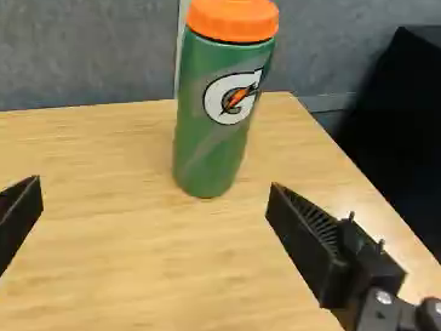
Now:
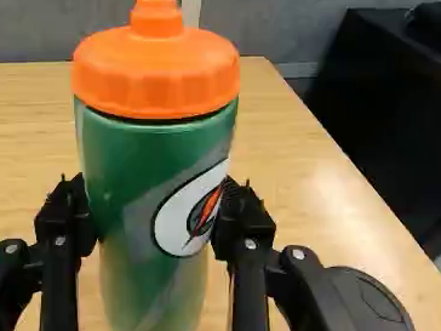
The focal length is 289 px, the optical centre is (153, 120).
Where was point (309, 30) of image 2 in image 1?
[345, 55]
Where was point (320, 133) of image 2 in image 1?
[397, 225]
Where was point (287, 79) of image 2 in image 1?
[314, 113]
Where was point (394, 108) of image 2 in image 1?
out of view
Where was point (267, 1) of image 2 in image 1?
[293, 20]
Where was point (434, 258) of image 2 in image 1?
out of view
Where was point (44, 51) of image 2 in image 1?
out of view
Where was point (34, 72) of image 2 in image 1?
out of view
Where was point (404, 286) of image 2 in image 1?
out of view
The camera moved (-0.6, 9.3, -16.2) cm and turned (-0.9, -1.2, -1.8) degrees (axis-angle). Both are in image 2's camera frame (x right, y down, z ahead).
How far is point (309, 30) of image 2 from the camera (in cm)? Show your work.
In image 1: (345, 55)
Lens distortion: small
Corrected for the turn = (345, 55) rotated by (0.9, 1.2, 1.8) degrees = (357, 56)
Parallax in x = 357 - 309 = 48 px
Pixels from centre = 357 - 153 = 204 px
Depth = (focal length * move right - pixels from centre * move ahead) / parallax = (289 * (-0.6) - 204 * (-16.2)) / 48 = (-173.4 - (-3304.8)) / 48 = 3131.4 / 48 = 65.2 cm
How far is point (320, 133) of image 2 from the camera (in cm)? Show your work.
In image 1: (397, 225)
Lens distortion: too large to triangulate
Depth ~ 45.7 cm
